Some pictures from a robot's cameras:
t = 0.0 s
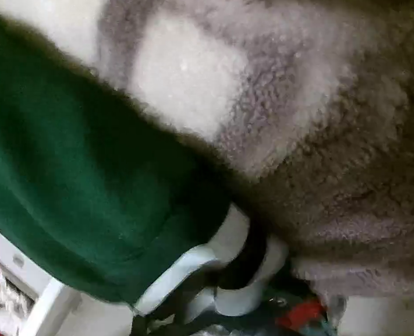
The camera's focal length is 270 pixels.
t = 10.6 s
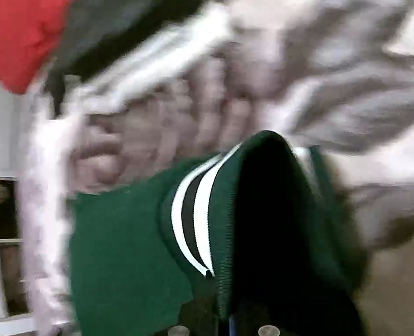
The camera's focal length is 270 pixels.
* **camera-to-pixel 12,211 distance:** 1.3 metres
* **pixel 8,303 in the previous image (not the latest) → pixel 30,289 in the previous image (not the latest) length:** 0.2 metres
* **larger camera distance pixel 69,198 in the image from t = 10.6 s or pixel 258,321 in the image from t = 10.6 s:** pixel 69,198 in the image from t = 10.6 s
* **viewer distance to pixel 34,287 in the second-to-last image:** 1.3 metres
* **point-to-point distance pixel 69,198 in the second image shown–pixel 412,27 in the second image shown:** 0.5 metres
